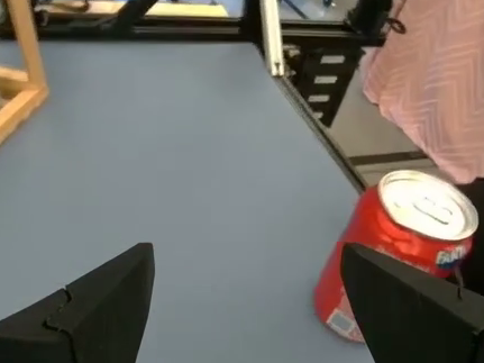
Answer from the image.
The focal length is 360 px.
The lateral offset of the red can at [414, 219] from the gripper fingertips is 10 centimeters right.
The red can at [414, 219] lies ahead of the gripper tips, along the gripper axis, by 9 centimeters.
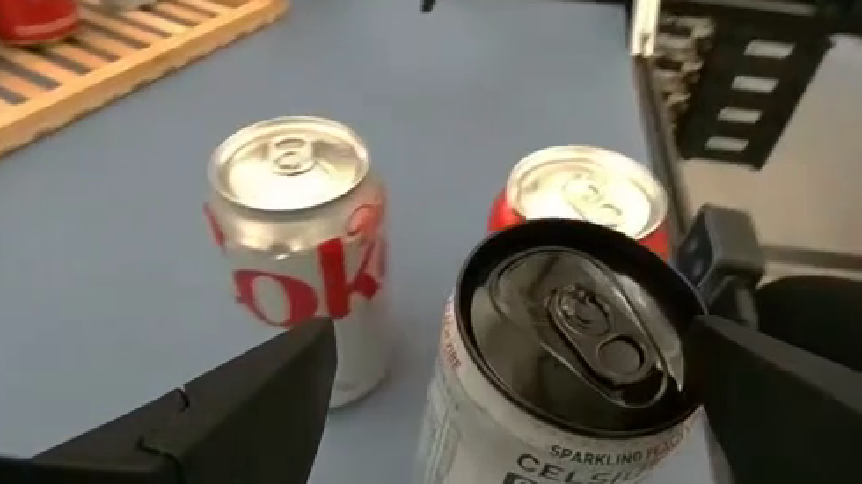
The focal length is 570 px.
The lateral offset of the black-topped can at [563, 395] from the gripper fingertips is 1 centimeter right.
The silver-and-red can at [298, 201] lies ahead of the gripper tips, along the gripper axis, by 8 centimeters.
